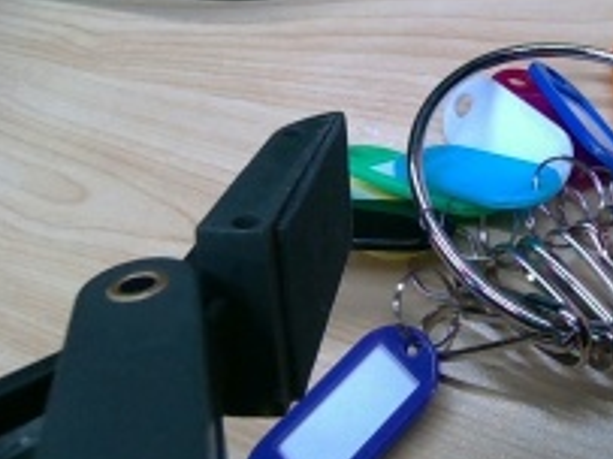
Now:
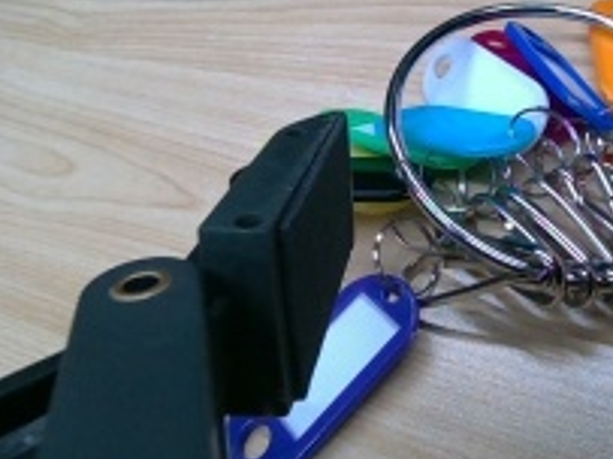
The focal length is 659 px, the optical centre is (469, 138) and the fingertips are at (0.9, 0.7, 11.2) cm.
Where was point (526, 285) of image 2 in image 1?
[552, 346]
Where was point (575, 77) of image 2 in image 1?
[599, 121]
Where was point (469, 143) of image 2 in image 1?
[493, 191]
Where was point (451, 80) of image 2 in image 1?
[472, 119]
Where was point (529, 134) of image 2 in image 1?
[554, 184]
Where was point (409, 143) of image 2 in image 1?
[430, 187]
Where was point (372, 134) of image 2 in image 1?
[392, 175]
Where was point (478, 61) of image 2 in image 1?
[500, 102]
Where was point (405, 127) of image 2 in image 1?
[427, 169]
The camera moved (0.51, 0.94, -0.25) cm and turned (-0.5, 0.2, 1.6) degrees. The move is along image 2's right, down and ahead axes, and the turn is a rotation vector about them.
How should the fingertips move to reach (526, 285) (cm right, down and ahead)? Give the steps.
Same point in image 1: (552, 346)
Lens distortion: small
Without the rotation = (552, 346) rotated by (0.5, -0.2, -1.6) degrees = (555, 337)
Parallax in y = 337 - 285 = 52 px
Pixels from centre = 337 - 138 = 199 px
Depth = (focal length * move down - pixels from centre * move ahead) / parallax = (659 * 0.94 - 199 * (-0.25)) / 52 = (619.46 - (-49.75)) / 52 = 669.21 / 52 = 12.9 cm
Right of the camera = (x - centre x) * depth / focal length = (526 - 469) * 12.9 / 659 = 1.1 cm
Down from the camera = (y - centre y) * depth / focal length = (285 - 138) * 12.9 / 659 = 2.9 cm
Offset = (right, down, depth) - fingertips = (1.1, 2.9, 12.9) - (0.9, 0.7, 11.2) = (0.2, 2.2, 1.7) cm
Would the fingertips close on that exact spot? no
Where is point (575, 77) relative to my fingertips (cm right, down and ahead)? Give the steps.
Same point in image 1: (599, 121)
Lens distortion: small
Without the rotation = (599, 121) rotated by (0.5, -0.2, -1.6) degrees = (596, 112)
Parallax in y = 112 - 77 = 35 px
Pixels from centre = 112 - 138 = -26 px
Depth = (focal length * move down - pixels from centre * move ahead) / parallax = (659 * 0.94 - (-26) * (-0.25)) / 35 = (619.46 - 6.5) / 35 = 612.96 / 35 = 17.5 cm
Right of the camera = (x - centre x) * depth / focal length = (575 - 469) * 17.5 / 659 = 2.8 cm
Down from the camera = (y - centre y) * depth / focal length = (77 - 138) * 17.5 / 659 = -1.6 cm
Offset = (right, down, depth) - fingertips = (2.8, -1.6, 17.5) - (0.9, 0.7, 11.2) = (1.9, -2.3, 6.3) cm
Would the fingertips close on that exact spot? no
